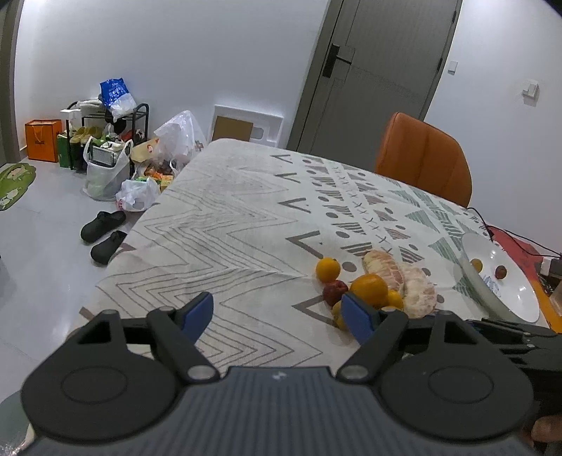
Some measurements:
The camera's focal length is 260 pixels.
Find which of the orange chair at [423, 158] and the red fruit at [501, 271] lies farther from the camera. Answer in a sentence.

The orange chair is further away.

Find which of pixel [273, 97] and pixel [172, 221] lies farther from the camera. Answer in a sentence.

Pixel [273, 97] is further away.

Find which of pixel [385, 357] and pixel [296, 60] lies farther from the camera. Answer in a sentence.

Pixel [296, 60] is further away.

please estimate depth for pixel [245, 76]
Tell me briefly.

Close to 140.6 cm.

